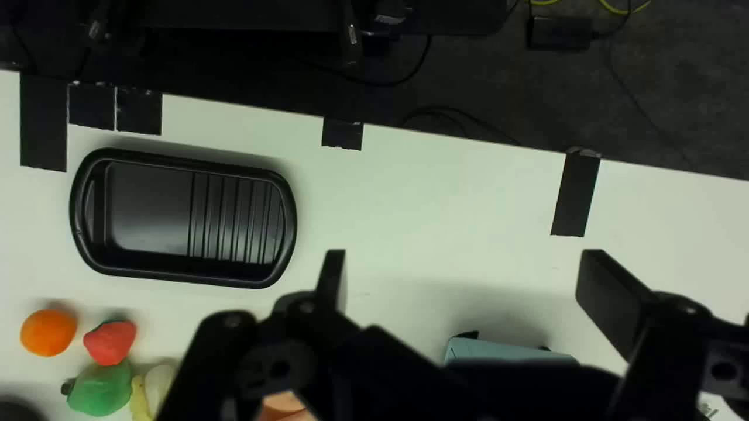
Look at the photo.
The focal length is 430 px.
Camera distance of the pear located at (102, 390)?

525 mm.

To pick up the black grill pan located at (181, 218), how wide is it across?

150 mm.

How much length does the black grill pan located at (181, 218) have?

258 mm.

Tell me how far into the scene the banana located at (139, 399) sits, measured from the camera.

544 mm.

